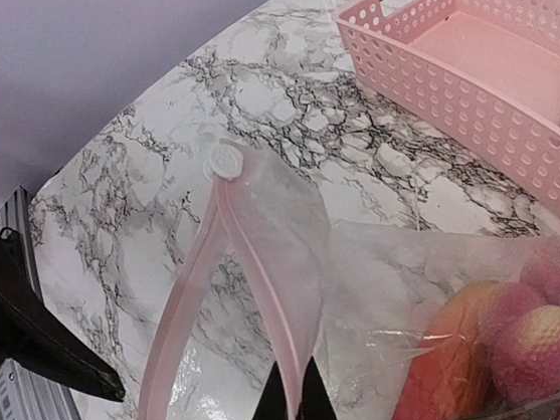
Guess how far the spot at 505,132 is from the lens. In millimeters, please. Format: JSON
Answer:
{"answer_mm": 200}
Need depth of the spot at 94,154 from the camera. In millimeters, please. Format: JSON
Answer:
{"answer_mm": 451}
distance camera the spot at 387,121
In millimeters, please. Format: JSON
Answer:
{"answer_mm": 306}
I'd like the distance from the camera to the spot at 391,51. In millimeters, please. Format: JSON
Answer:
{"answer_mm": 249}
